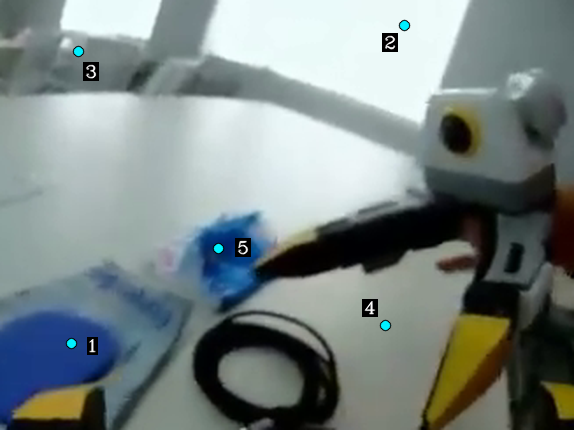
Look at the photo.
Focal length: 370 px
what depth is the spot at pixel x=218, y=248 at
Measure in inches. 14.1 inches
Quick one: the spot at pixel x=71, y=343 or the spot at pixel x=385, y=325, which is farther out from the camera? The spot at pixel x=385, y=325
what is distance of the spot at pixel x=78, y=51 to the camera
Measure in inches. 82.0 inches
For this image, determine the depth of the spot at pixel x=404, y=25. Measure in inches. 80.7 inches
